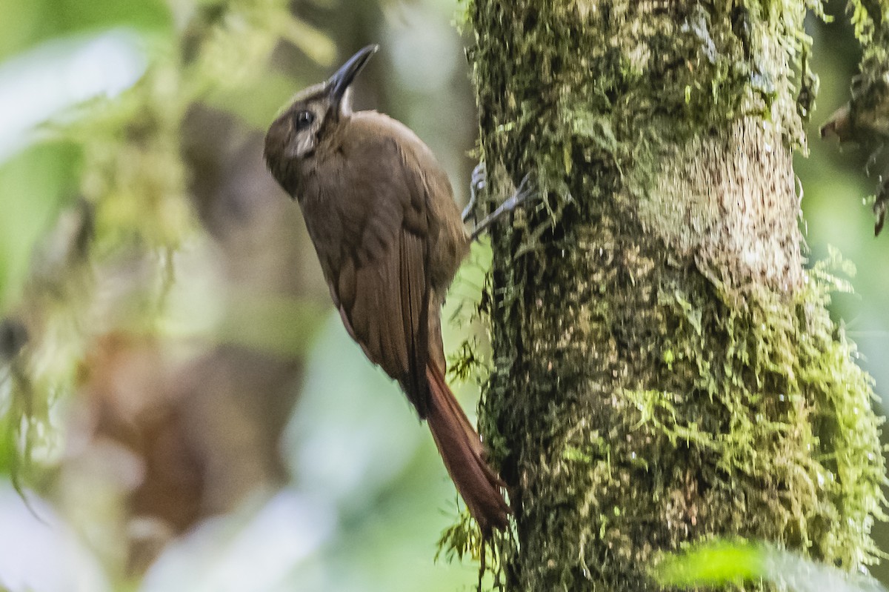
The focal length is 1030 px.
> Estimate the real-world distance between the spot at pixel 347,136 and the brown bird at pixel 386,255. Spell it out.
Six centimetres
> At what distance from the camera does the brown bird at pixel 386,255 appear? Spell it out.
Forty centimetres
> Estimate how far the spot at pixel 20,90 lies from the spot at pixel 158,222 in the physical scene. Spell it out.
Thirteen centimetres
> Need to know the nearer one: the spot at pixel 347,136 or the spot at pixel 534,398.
The spot at pixel 534,398
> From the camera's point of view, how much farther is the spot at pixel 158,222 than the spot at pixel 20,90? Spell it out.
Twelve centimetres
